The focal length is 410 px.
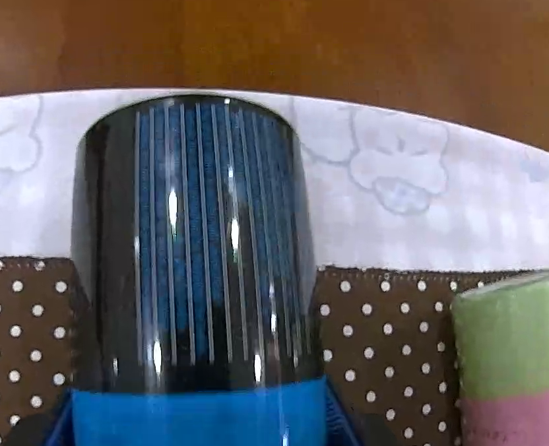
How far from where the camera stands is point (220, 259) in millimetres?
87

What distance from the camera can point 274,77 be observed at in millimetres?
184

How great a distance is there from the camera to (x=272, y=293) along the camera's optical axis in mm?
91

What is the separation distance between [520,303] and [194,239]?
4.07 inches

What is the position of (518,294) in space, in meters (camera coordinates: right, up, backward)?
(0.081, -0.020, -0.113)

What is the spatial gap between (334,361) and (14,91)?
184mm

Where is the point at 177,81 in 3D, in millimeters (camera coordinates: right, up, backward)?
(-41, 65, -172)

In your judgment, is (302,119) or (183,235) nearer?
(183,235)

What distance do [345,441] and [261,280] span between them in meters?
0.045

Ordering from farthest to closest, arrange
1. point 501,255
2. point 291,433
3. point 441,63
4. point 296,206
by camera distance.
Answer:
1. point 441,63
2. point 501,255
3. point 296,206
4. point 291,433

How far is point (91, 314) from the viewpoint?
0.284ft

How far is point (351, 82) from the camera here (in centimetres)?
19.4

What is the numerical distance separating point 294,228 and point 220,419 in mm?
50

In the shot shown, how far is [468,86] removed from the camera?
217 mm

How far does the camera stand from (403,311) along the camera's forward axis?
0.161m

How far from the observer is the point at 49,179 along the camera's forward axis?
145 millimetres

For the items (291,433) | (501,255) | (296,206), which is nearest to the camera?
(291,433)

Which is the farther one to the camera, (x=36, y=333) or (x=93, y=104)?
(x=93, y=104)

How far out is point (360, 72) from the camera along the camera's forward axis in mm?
198

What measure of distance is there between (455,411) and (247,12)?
8.55 inches

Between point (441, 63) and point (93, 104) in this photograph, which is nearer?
point (93, 104)

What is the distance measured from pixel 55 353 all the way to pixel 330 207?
12.2 cm

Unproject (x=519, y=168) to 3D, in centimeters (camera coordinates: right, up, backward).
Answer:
(14.4, 3.5, -20.4)
